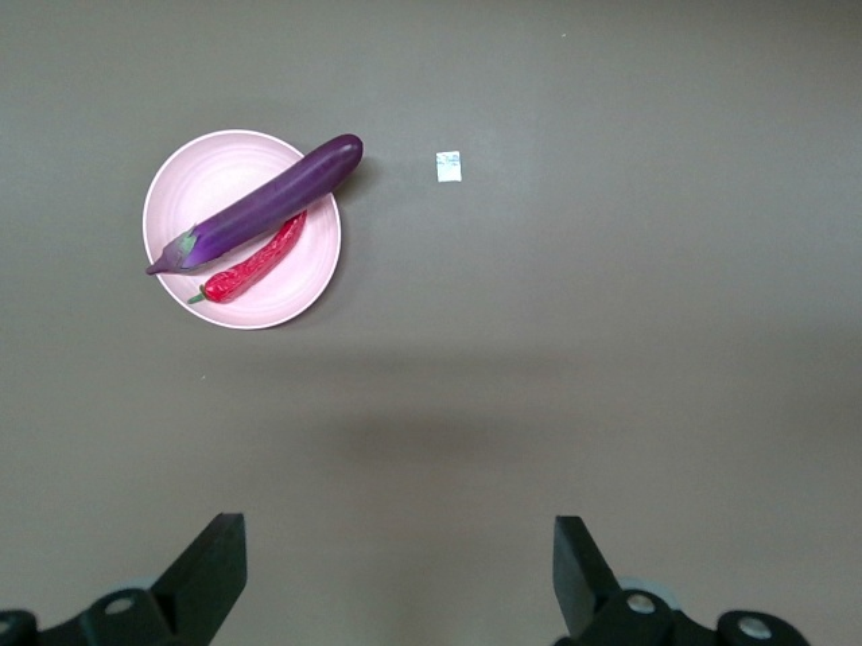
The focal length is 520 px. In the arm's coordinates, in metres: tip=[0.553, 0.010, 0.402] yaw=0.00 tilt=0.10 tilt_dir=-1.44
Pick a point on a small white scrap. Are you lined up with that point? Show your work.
Small white scrap: at (447, 160)
Spot straight below the gripper: (421, 317)
Gap right in the picture ≈ 0.032 m
Gap up in the picture ≈ 0.164 m
Picture right, in the arm's axes = (cos(yaw), sin(yaw)) = (cos(0.00), sin(0.00)) = (1.000, 0.000)
Picture up, in the arm's axes = (-sin(yaw), cos(yaw)) = (0.000, 1.000)
Move = gap right · picture right + gap up · picture up = 0.032 · (1.000, 0.000) + 0.164 · (0.000, 1.000) = (0.032, 0.164) m
Goal = tip + move = (0.553, 0.010) + (0.032, 0.164) = (0.585, 0.174) m
Length of the move = √(0.032² + 0.164²) = 0.167 m
Lined up (within 0.02 m)? 0.167 ≥ 0.02, so no
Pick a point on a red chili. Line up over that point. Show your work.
Red chili: at (229, 283)
Spot straight below the gripper: (421, 317)
Gap right in the picture ≈ -0.194 m
Gap up in the picture ≈ 0.043 m
Picture right, in the arm's axes = (cos(yaw), sin(yaw)) = (cos(0.00), sin(0.00)) = (1.000, 0.000)
Picture up, in the arm's axes = (-sin(yaw), cos(yaw)) = (0.000, 1.000)
Move = gap right · picture right + gap up · picture up = -0.194 · (1.000, 0.000) + 0.043 · (0.000, 1.000) = (-0.194, 0.043) m
Goal = tip + move = (0.553, 0.010) + (-0.194, 0.043) = (0.359, 0.053) m
Length of the move = √((-0.194)² + 0.043²) = 0.199 m
Lined up before moving (within 0.02 m)? 0.199 ≥ 0.02, so no
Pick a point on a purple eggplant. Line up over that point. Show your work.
Purple eggplant: at (313, 178)
Spot straight below the gripper: (421, 317)
Gap right in the picture ≈ -0.095 m
Gap up in the picture ≈ 0.142 m
Picture right, in the arm's axes = (cos(yaw), sin(yaw)) = (cos(0.00), sin(0.00)) = (1.000, 0.000)
Picture up, in the arm's axes = (-sin(yaw), cos(yaw)) = (0.000, 1.000)
Move = gap right · picture right + gap up · picture up = -0.095 · (1.000, 0.000) + 0.142 · (0.000, 1.000) = (-0.095, 0.142) m
Goal = tip + move = (0.553, 0.010) + (-0.095, 0.142) = (0.458, 0.152) m
Length of the move = √((-0.095)² + 0.142²) = 0.171 m
Lined up before moving (within 0.02 m)? 0.171 ≥ 0.02, so no
